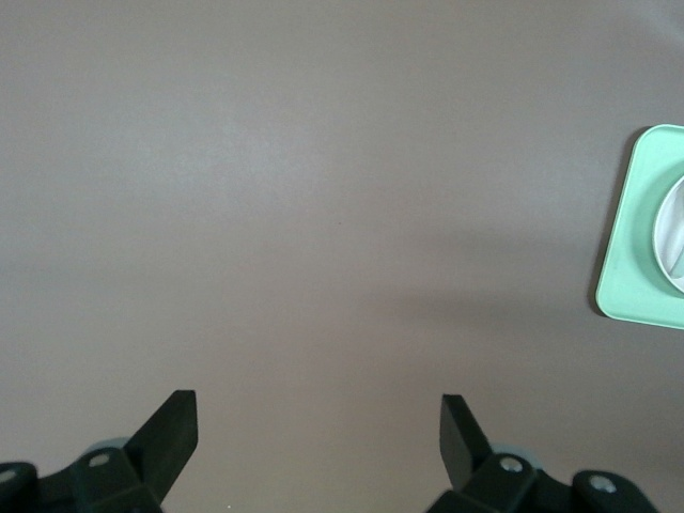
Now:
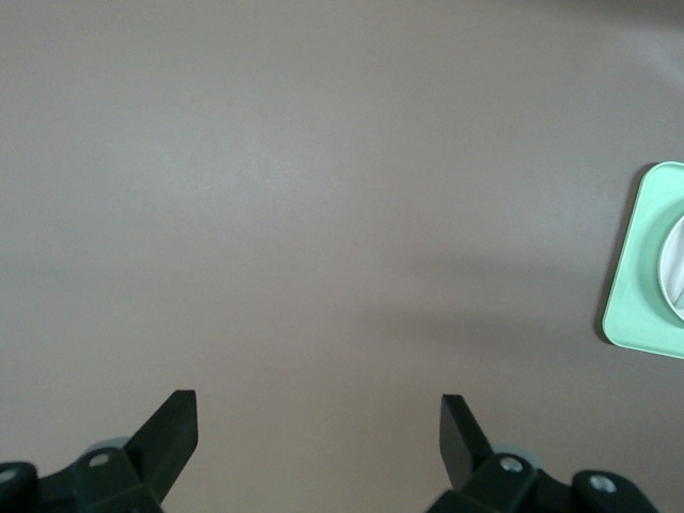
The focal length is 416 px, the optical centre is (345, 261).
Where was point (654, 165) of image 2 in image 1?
[647, 128]
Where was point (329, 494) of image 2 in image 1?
[325, 476]
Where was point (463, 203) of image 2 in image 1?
[448, 177]
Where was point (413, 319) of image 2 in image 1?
[401, 298]
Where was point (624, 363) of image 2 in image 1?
[619, 336]
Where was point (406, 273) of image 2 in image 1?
[393, 251]
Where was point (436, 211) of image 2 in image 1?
[421, 186]
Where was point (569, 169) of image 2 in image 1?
[558, 137]
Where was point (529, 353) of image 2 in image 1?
[522, 328]
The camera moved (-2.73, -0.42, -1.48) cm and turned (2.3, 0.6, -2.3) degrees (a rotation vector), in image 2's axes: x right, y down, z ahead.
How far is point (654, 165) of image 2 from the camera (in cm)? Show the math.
In image 1: (647, 128)
Lens distortion: small
Without the rotation = (647, 128) rotated by (-2.3, -0.6, 2.3) degrees = (642, 159)
Shift in x = 642 − 654 = -12 px
Pixels from centre = 642 − 345 = 297 px
Depth = (focal length × move right − pixels from centre × move ahead) / shift = (416 × (-2.73) − 297 × (-1.48)) / (-12) = (-1135.68 − (-439.56)) / (-12) = -696.12 / (-12) = 58.0 cm
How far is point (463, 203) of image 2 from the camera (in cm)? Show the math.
In image 1: (448, 177)
Lens distortion: small
Without the rotation = (448, 177) rotated by (-2.3, -0.6, 2.3) degrees = (446, 198)
Shift in x = 446 − 463 = -17 px
Pixels from centre = 446 − 345 = 101 px
Depth = (focal length × move right − pixels from centre × move ahead) / shift = (416 × (-2.73) − 101 × (-1.48)) / (-17) = (-1135.68 − (-149.48)) / (-17) = -986.2 / (-17) = 58.0 cm
